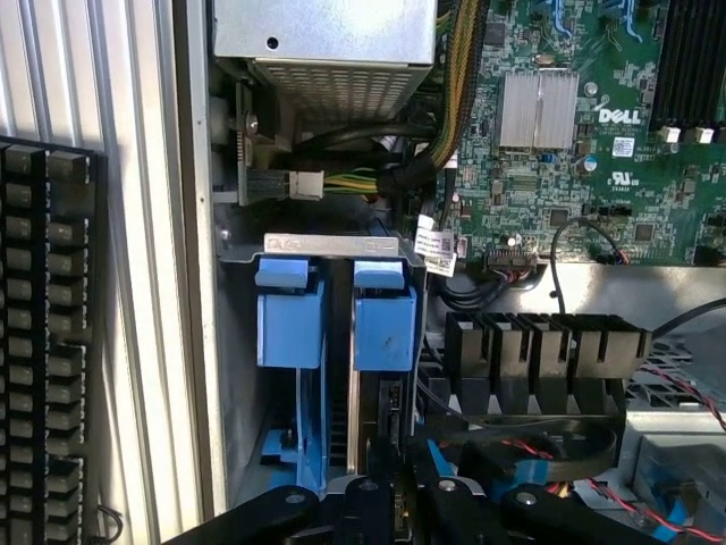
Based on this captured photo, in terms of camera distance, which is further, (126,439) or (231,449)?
(126,439)

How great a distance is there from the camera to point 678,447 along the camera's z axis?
203 mm

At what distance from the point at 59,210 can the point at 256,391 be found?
0.577ft

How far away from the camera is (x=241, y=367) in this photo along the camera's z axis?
0.18 meters

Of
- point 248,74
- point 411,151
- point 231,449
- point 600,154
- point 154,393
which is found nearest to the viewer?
point 248,74

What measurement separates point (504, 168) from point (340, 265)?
5.95 inches

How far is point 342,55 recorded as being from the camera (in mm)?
124

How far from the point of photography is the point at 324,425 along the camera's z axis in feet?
0.67

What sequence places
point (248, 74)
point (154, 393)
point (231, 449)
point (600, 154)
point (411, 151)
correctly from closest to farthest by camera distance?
point (248, 74), point (231, 449), point (411, 151), point (600, 154), point (154, 393)

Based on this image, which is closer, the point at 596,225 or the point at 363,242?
the point at 363,242

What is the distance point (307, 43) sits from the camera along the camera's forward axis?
0.12 metres

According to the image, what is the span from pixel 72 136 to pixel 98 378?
0.16 metres

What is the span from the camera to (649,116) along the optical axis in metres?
0.27

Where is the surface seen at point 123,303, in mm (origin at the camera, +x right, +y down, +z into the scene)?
(-168, 18, 311)

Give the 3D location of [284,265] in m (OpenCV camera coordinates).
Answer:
(-0.026, -0.004, 0.147)

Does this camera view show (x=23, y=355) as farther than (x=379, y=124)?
Yes

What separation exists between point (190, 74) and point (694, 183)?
0.30 metres

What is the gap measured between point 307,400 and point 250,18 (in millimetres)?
142

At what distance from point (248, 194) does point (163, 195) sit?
16.8cm

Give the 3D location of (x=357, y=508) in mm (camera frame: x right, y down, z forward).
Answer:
(-1, 50, 97)

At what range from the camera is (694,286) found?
0.31m

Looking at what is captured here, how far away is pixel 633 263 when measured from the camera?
0.957ft

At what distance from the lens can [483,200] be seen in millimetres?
278
